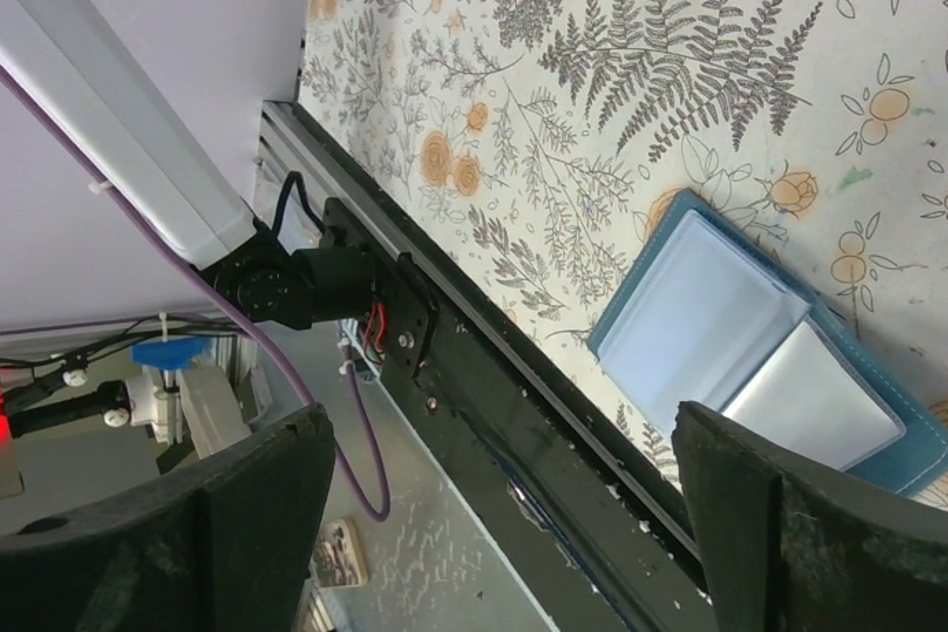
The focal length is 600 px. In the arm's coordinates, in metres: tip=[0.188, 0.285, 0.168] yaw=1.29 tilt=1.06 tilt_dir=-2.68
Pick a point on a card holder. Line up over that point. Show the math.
Card holder: pixel (745, 330)
Spot straight below the gripper: (789, 337)
Offset right in the image ~ -0.019 m
Offset up in the image ~ 0.000 m
Image right, in the arm's axes = (cos(yaw), sin(yaw)) = (cos(1.29), sin(1.29)) = (0.277, 0.961)
Image up, in the arm's axes = (-sin(yaw), cos(yaw)) = (-0.961, 0.277)
Move = offset right * image right + offset up * image up = -0.019 * (0.277, 0.961) + 0.000 * (-0.961, 0.277) = (-0.005, -0.018) m
Target = tip + move = (0.188, 0.285) + (-0.005, -0.018) = (0.183, 0.267) m
Distance to move = sqrt((-0.005)**2 + (-0.018)**2) = 0.019 m
Lined up before moving (within 0.02 m)? 0.019 < 0.02, so yes
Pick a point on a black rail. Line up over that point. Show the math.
Black rail: pixel (469, 371)
Spot straight below the gripper: (789, 337)
Offset right in the image ~ -0.235 m
Offset up in the image ~ -0.058 m
Image right, in the arm's axes = (cos(yaw), sin(yaw)) = (cos(1.29), sin(1.29)) = (0.277, 0.961)
Image up, in the arm's axes = (-sin(yaw), cos(yaw)) = (-0.961, 0.277)
Move = offset right * image right + offset up * image up = -0.235 * (0.277, 0.961) + (-0.058) * (-0.961, 0.277) = (-0.009, -0.242) m
Target = tip + move = (0.188, 0.285) + (-0.009, -0.242) = (0.179, 0.043) m
Distance to move = sqrt((-0.009)**2 + (-0.242)**2) = 0.242 m
Lined up before moving (within 0.02 m)? 0.242 >= 0.02, so no
